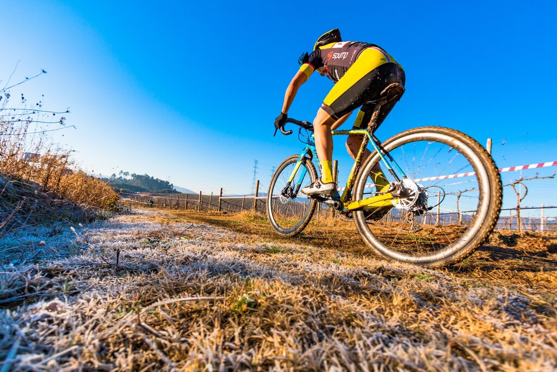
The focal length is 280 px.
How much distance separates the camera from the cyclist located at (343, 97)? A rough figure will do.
Close to 159 centimetres.
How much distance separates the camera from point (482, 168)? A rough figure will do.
Close to 119 centimetres.
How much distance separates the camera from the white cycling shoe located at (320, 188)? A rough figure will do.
Close to 179 centimetres.
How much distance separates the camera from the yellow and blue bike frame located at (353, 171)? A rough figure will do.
Close to 172 centimetres.
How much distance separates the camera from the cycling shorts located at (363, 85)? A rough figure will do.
Close to 151 centimetres.
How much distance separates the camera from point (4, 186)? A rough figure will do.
Close to 180 centimetres.
